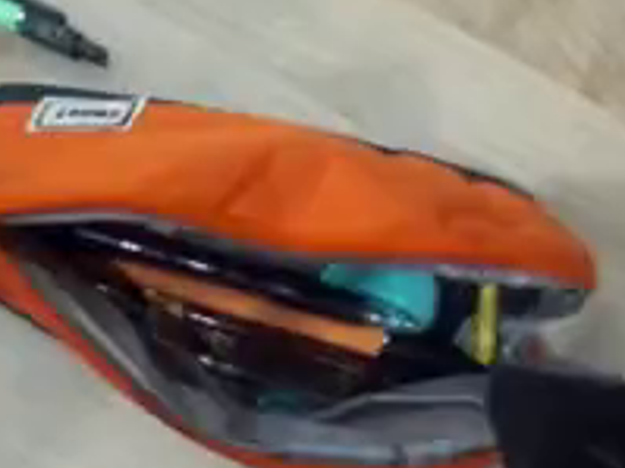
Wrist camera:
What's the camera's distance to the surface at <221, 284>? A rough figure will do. 39 centimetres
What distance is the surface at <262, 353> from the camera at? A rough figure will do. 39 centimetres
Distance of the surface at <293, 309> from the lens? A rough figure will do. 39 centimetres
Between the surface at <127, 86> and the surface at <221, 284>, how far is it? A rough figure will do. 9 centimetres
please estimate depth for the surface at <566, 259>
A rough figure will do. 33 centimetres
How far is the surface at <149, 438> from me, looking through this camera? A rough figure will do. 43 centimetres
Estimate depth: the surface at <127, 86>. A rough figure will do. 43 centimetres
